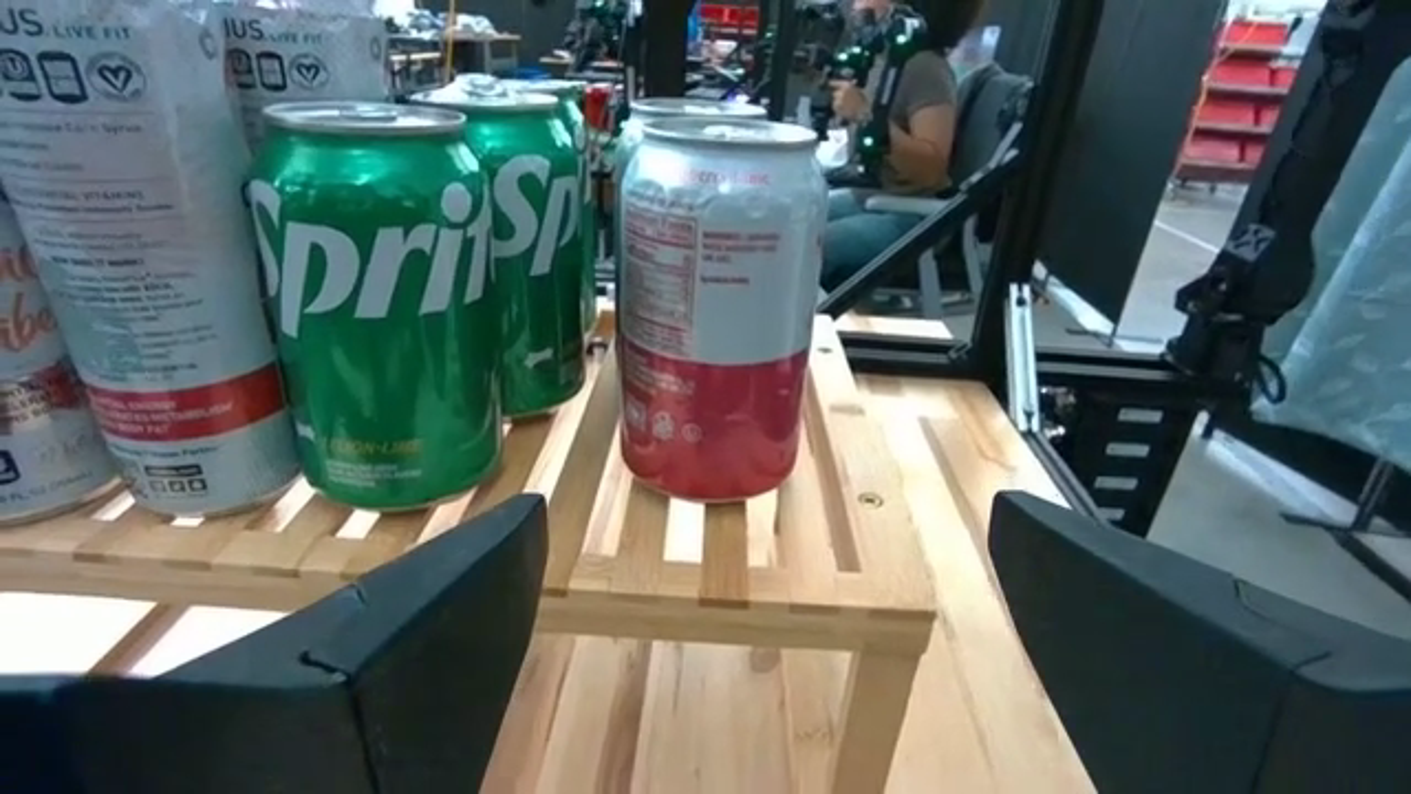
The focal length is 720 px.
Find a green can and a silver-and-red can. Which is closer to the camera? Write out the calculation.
Green can: at (369, 188), depth ≈ 18.8 cm
Silver-and-red can: at (56, 464), depth ≈ 22.1 cm
Depths: 18.8 < 22.1
Closer to the camera: green can
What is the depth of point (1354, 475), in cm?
254.1
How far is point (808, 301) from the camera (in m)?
0.231
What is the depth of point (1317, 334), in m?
2.475
